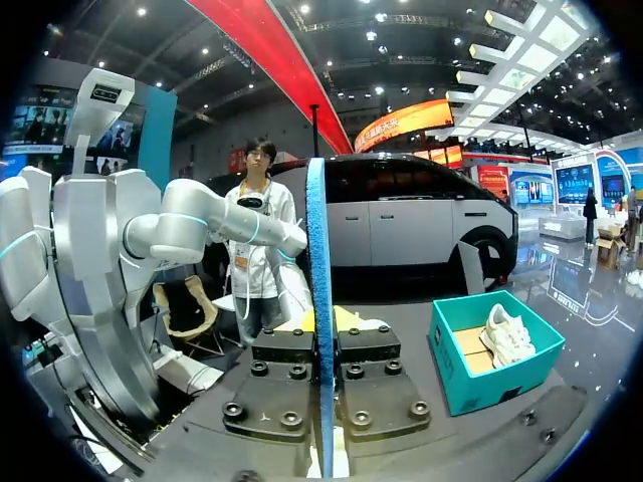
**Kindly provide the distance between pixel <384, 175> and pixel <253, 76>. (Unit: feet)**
16.1

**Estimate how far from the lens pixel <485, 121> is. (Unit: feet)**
15.8

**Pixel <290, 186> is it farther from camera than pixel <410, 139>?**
no

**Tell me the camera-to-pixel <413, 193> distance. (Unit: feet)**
8.0

